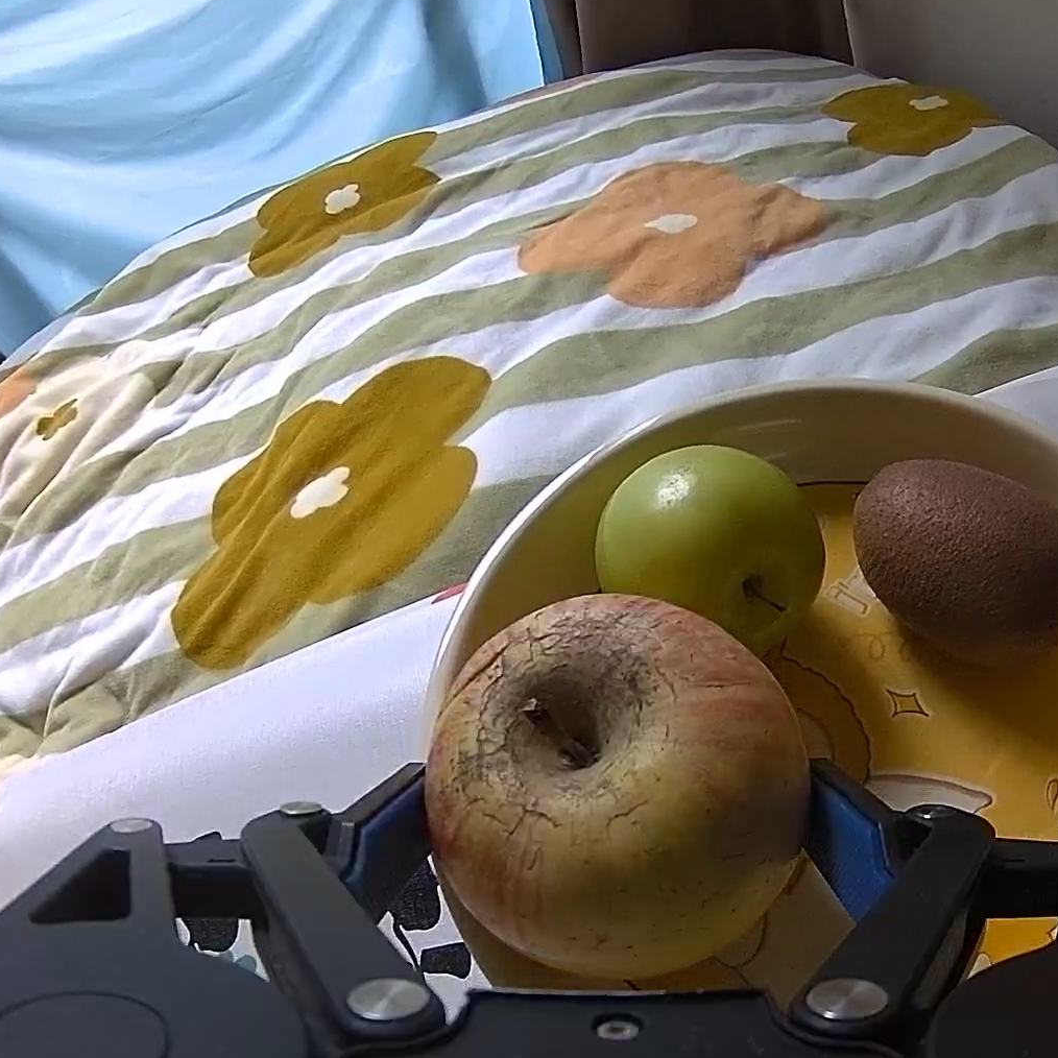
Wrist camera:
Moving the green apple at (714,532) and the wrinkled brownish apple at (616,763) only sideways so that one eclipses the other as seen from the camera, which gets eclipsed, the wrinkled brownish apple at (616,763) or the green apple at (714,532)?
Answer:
The green apple
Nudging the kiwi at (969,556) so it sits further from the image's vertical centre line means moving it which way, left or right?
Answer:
Right
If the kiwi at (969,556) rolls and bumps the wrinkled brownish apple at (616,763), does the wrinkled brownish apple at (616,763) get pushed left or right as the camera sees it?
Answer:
Left
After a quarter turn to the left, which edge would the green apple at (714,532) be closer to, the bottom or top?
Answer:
Top
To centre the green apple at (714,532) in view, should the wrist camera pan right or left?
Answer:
Right
